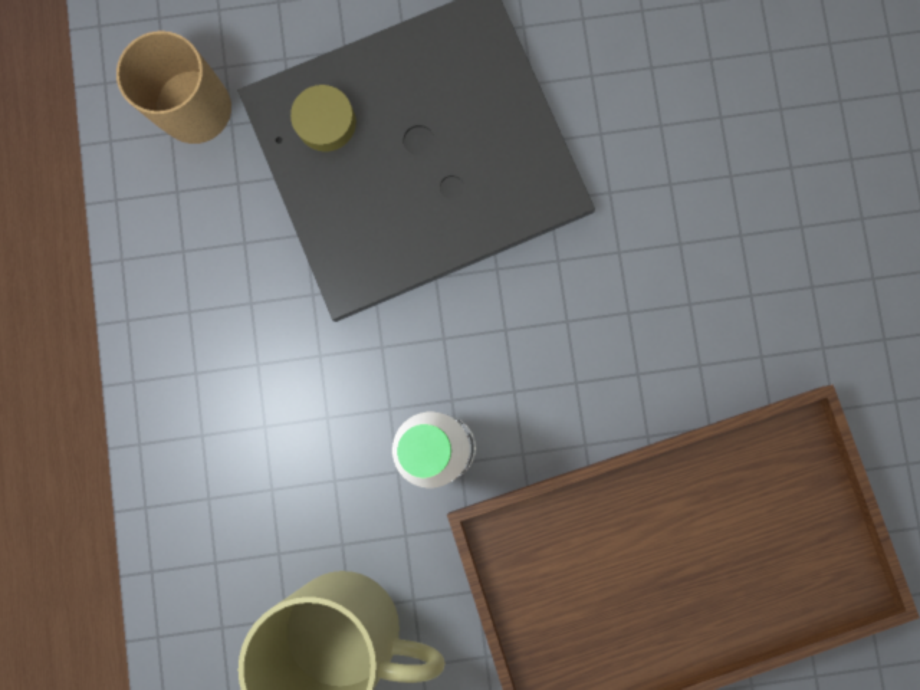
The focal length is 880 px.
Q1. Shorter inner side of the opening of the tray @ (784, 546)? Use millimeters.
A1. 150

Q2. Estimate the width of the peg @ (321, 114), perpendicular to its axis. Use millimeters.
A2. 43

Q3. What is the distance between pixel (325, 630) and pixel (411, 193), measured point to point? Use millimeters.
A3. 311

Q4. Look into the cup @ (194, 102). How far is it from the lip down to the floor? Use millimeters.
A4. 58

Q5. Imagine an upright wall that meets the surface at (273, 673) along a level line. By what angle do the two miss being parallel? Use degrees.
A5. 0

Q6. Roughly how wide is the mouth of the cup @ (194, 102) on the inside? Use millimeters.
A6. 53

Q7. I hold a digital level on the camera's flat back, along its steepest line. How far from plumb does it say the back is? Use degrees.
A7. 83

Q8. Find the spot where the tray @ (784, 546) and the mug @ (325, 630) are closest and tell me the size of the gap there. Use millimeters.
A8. 33

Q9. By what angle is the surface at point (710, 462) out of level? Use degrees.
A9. 0

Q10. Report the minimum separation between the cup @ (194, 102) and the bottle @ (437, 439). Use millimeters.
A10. 258

